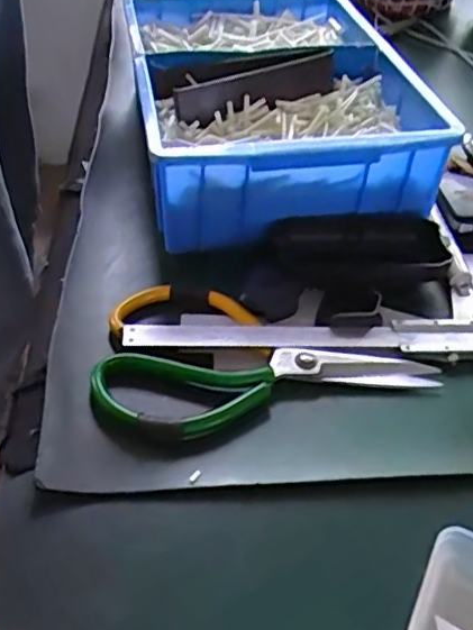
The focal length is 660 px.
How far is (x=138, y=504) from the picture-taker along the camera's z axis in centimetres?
32.3

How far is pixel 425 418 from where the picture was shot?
14.54 inches

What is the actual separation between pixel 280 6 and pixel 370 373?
41.4 centimetres

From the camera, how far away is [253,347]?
0.389m

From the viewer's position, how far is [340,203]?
457 mm

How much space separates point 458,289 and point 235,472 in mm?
205

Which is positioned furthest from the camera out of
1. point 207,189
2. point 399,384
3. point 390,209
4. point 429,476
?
point 390,209

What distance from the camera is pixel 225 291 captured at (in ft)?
1.366

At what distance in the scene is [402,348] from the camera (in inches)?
15.57

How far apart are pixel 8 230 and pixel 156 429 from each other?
0.590m

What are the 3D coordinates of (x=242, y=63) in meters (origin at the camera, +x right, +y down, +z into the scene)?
(0.004, -0.192, 0.496)

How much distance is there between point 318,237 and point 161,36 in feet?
0.867

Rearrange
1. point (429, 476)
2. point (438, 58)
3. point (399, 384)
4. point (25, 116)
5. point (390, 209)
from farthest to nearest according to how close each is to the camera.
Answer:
1. point (25, 116)
2. point (438, 58)
3. point (390, 209)
4. point (399, 384)
5. point (429, 476)

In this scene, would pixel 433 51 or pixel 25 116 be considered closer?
pixel 433 51

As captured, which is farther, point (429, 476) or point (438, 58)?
point (438, 58)

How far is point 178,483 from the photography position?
33.2 centimetres

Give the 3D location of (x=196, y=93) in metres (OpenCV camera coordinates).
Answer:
(-0.029, -0.158, 0.464)

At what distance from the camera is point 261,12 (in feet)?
2.014

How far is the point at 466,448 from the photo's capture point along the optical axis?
35.6 cm

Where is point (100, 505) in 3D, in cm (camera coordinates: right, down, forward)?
(-6.6, 9.3, 32.1)

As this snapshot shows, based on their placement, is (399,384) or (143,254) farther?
(143,254)

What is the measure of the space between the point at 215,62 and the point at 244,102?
0.174ft

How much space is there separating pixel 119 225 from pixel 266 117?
13.4 cm
